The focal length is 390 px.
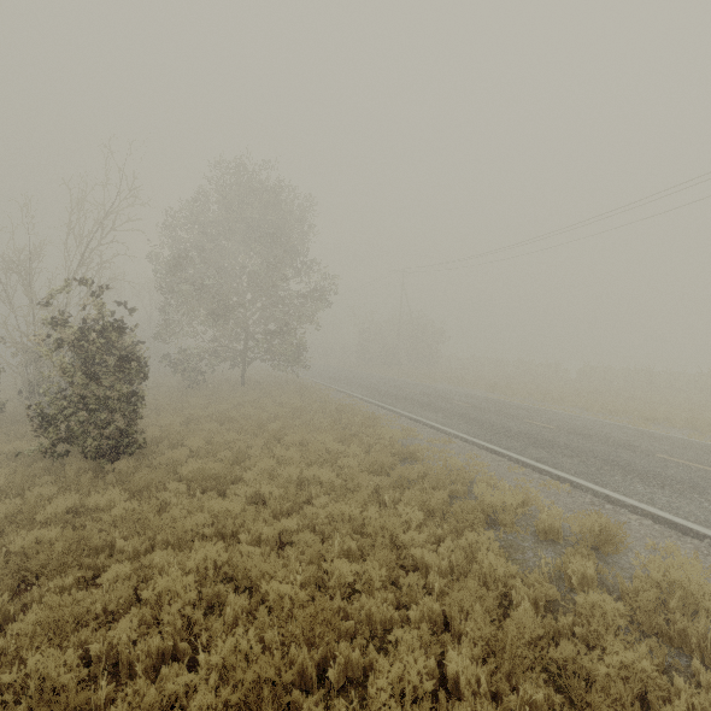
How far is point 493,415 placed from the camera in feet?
55.6

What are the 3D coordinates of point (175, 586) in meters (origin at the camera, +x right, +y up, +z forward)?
(-2.36, -3.02, 5.03)

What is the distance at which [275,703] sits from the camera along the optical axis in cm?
375

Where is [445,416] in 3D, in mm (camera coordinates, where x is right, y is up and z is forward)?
(3888, -2665, 16897)

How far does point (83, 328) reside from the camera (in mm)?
9905

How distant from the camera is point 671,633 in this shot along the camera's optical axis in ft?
15.2

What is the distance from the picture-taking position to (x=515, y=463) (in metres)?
11.2

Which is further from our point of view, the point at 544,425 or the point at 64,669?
the point at 544,425

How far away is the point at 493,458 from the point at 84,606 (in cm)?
1012

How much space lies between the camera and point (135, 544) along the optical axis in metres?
6.40

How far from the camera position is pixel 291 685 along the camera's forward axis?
12.5ft

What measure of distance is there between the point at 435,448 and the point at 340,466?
3.15m

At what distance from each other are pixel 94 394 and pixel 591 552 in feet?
35.9

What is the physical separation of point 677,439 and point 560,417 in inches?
157

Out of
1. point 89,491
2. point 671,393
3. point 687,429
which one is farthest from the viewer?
point 671,393

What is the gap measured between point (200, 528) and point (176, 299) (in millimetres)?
19351

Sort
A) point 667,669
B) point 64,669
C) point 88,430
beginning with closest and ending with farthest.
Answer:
point 64,669 → point 667,669 → point 88,430

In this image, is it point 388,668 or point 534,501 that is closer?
point 388,668

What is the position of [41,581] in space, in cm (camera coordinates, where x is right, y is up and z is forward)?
(-444, -319, 540)

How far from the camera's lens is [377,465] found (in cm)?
1040
